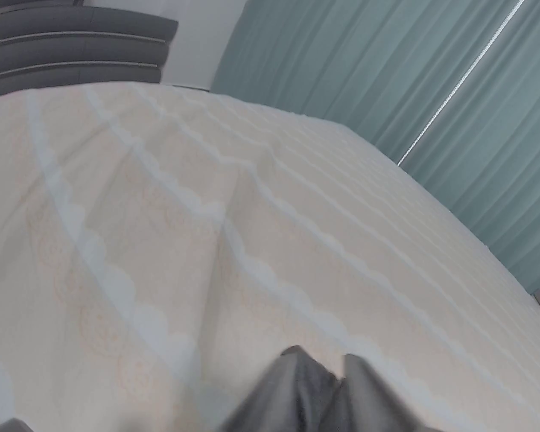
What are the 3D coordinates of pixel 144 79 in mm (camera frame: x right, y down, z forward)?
(-931, -977, 1416)

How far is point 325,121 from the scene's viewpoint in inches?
32.87

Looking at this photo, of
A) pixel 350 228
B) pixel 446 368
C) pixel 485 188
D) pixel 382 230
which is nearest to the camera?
pixel 446 368

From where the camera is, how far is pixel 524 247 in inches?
29.56

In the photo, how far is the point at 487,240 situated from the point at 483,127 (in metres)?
0.663

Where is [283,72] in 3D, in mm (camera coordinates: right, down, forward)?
(55, -1030, 1473)

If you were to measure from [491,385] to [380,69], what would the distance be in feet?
4.843

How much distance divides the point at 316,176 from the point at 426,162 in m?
1.113

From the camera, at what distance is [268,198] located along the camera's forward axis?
210 mm

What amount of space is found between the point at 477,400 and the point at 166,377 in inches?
9.58

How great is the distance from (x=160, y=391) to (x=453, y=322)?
275mm

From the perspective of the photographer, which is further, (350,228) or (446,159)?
(446,159)

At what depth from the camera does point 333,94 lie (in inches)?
50.94

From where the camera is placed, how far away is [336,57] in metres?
1.215

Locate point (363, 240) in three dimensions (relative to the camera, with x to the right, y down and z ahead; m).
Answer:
(0.100, 0.026, 0.224)

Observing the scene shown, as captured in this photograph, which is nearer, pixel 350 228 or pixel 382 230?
pixel 350 228

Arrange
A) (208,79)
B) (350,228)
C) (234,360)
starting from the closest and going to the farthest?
(234,360) → (350,228) → (208,79)

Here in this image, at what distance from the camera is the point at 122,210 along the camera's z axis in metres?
0.136

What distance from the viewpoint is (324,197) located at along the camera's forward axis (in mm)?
266

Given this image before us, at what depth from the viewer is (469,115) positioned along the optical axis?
2.733ft

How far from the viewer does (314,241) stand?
7.37 inches

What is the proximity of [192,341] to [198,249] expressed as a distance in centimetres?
5.6
